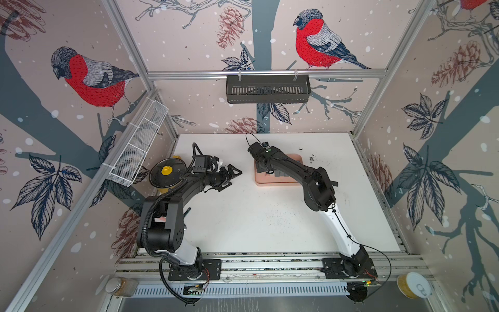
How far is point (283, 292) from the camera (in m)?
0.706
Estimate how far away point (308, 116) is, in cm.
118.6
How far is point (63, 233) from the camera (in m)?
0.506
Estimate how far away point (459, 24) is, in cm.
59.7
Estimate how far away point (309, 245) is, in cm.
83.0
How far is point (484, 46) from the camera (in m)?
0.520
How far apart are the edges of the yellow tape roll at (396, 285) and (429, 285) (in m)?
0.101
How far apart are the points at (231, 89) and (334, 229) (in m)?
0.766
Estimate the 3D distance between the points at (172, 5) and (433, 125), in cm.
108.7
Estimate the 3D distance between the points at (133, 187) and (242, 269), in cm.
60.6
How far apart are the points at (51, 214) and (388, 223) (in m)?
1.240
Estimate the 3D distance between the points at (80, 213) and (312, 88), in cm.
108.5
